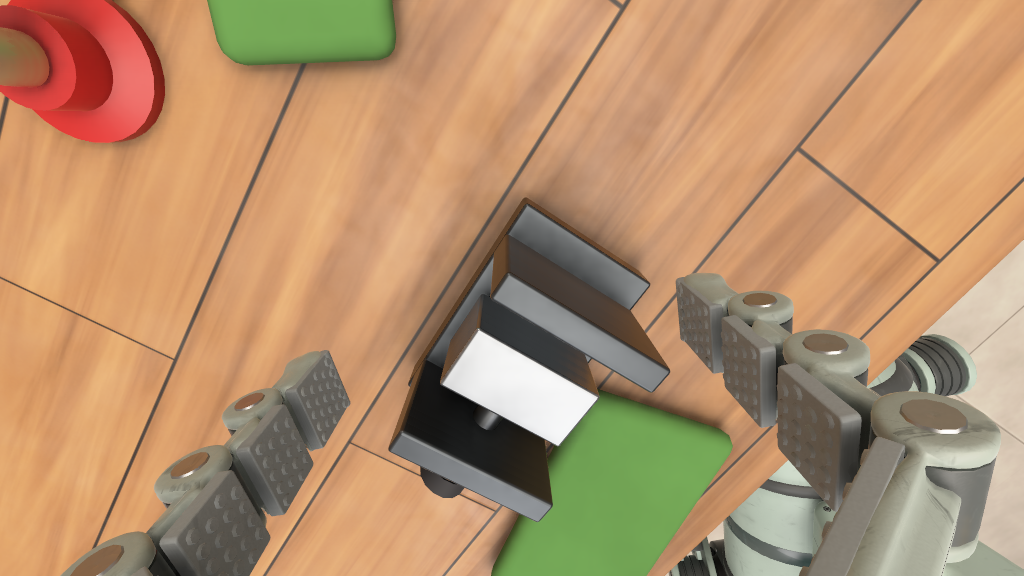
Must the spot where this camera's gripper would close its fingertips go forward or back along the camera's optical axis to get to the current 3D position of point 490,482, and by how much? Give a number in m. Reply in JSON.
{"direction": "forward", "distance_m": 0.072}

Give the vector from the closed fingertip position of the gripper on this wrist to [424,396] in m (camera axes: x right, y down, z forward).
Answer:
(-0.046, 0.041, 0.093)

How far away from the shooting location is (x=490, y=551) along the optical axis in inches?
14.51

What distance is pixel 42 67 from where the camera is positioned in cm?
20.1

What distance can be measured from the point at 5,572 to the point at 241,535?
492mm

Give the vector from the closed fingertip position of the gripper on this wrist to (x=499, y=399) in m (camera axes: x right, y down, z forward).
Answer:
(-0.004, 0.040, 0.080)

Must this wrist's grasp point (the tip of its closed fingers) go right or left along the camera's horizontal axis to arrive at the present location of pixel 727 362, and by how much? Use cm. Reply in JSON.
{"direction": "right", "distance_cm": 5.8}

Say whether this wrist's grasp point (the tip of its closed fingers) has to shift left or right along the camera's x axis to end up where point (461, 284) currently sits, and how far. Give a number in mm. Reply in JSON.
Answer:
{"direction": "left", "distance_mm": 30}

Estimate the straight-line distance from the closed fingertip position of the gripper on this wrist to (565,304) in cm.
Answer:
5.1

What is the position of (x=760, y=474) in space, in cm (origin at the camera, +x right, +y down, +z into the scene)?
(19.5, 14.6, 34.4)

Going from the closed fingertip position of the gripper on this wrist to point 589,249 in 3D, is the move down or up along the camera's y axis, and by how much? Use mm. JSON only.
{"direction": "up", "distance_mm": 41}

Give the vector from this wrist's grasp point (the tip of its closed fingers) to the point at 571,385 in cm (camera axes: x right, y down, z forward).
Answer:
(3.3, 3.2, 7.8)

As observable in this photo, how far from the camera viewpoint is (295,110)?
0.809 feet

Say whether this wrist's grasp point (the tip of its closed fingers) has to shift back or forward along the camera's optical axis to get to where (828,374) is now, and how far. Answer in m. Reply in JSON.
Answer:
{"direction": "back", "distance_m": 0.065}

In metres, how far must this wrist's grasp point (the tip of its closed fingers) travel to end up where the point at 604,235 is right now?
0.149

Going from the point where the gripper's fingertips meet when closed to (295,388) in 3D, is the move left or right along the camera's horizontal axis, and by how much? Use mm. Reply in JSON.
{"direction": "left", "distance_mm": 60}

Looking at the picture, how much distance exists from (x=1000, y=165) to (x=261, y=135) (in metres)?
0.437

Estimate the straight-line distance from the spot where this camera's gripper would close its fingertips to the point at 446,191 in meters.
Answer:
0.143

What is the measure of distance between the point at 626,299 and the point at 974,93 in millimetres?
227

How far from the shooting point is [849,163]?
0.261 m
